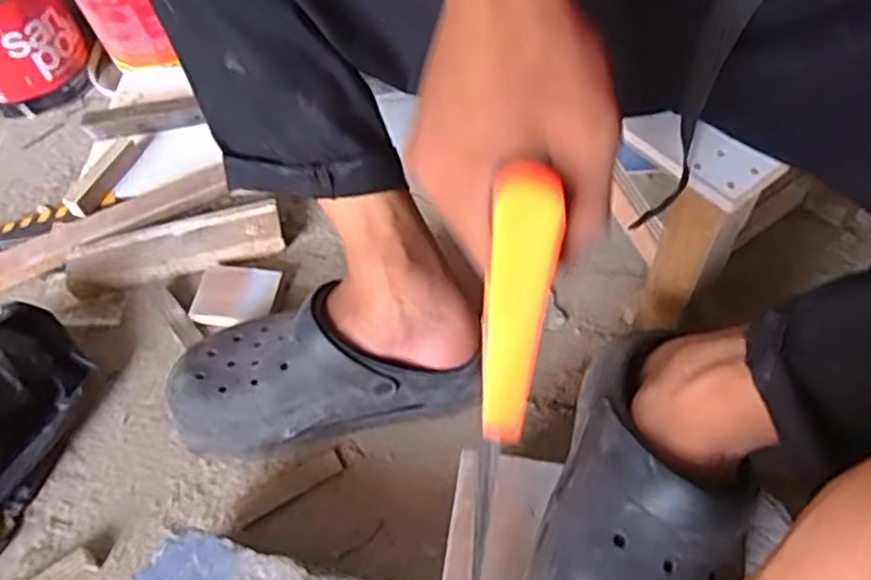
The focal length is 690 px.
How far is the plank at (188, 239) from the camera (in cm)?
71.1
